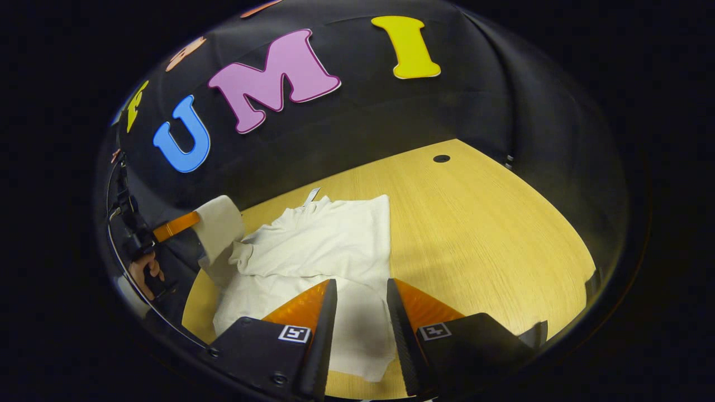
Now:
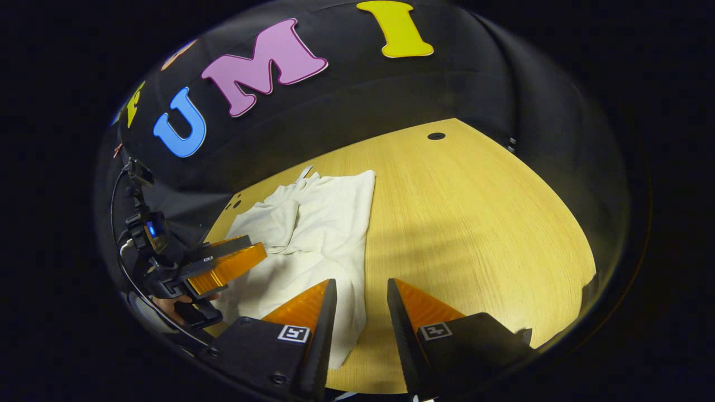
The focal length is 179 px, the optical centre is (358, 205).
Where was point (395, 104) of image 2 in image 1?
[401, 127]
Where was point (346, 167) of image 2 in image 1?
[356, 191]
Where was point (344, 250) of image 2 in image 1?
[371, 274]
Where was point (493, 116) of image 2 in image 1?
[491, 135]
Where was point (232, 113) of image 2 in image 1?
[239, 129]
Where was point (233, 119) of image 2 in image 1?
[239, 135]
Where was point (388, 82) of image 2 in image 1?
[396, 105]
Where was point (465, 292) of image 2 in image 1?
[486, 299]
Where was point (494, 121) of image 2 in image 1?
[492, 140]
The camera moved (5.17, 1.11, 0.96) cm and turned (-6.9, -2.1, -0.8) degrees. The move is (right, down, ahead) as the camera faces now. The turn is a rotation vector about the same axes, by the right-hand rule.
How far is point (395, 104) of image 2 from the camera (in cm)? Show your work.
In image 1: (401, 127)
Lens distortion: too large to triangulate
Depth ≈ 49.5 cm
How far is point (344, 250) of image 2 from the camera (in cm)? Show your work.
In image 1: (371, 274)
Lens distortion: too large to triangulate
Depth ≈ 26.9 cm
